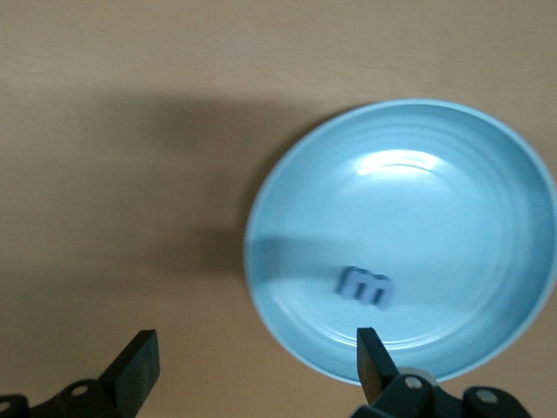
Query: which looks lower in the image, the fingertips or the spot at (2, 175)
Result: the fingertips
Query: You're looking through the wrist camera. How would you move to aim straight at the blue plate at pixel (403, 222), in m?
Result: right 0.095 m; up 0.044 m
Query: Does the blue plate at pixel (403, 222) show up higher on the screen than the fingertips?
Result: yes
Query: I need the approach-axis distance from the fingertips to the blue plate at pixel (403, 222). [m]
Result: 0.070 m
